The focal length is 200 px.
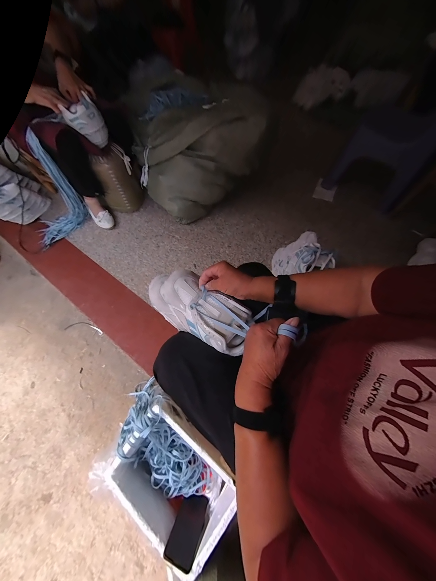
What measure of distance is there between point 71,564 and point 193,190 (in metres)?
1.485

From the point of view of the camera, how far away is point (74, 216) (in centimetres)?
111.7

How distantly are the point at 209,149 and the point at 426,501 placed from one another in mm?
1062

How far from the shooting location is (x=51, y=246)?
1094mm

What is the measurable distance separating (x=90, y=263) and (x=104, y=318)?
34.3 cm

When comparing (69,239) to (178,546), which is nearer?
(178,546)

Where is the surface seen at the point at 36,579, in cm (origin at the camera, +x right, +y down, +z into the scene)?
(-58.3, 92.7, 64.1)

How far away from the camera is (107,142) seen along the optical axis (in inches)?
35.37

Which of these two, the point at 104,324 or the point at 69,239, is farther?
the point at 69,239

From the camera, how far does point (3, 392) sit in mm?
848

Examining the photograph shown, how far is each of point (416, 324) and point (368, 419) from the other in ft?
0.367

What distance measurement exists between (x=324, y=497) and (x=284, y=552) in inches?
2.87

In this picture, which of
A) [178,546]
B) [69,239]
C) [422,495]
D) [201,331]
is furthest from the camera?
[69,239]

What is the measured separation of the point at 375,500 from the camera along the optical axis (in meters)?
0.154

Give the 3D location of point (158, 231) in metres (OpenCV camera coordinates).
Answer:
(-0.335, -0.328, 1.120)

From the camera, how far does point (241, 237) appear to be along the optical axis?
107.6 centimetres

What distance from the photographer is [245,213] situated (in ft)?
3.824

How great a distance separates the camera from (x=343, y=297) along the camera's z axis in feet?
1.066

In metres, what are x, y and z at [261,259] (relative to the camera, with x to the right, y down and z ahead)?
(0.220, -0.159, 1.013)

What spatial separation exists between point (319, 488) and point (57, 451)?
3.320 ft

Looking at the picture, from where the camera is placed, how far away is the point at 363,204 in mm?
1058

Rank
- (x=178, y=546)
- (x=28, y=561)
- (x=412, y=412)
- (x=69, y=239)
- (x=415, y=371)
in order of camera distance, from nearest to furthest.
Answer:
1. (x=412, y=412)
2. (x=415, y=371)
3. (x=178, y=546)
4. (x=28, y=561)
5. (x=69, y=239)
